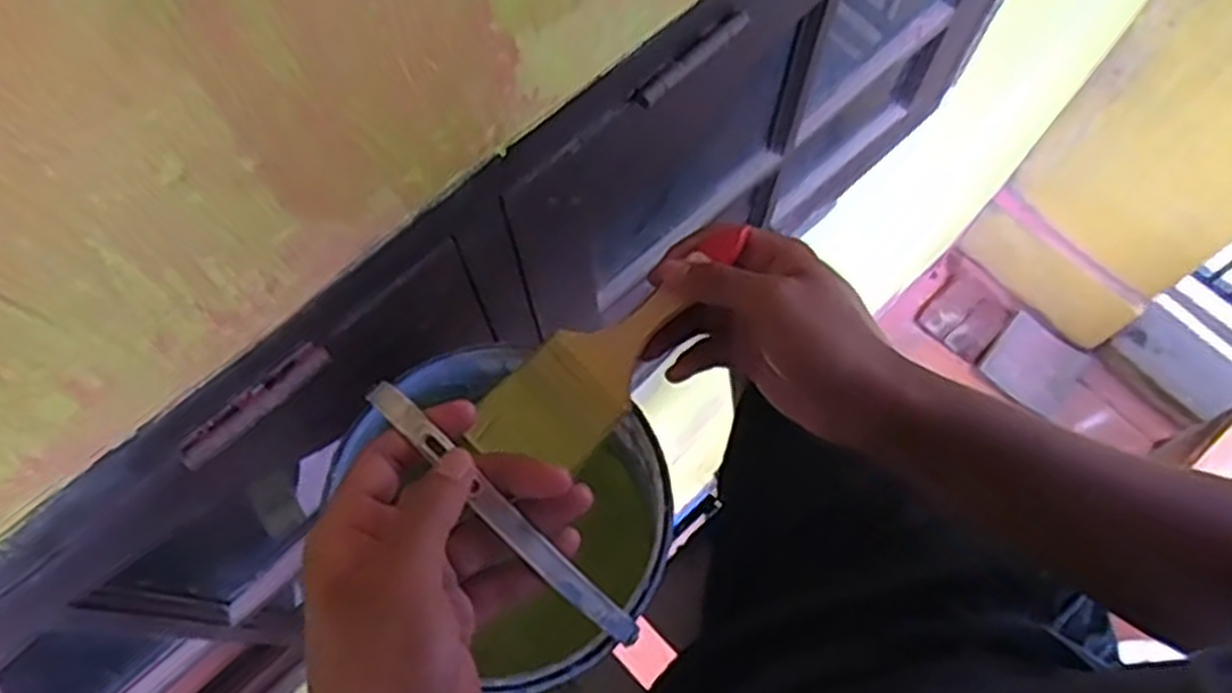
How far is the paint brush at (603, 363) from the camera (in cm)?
46.0
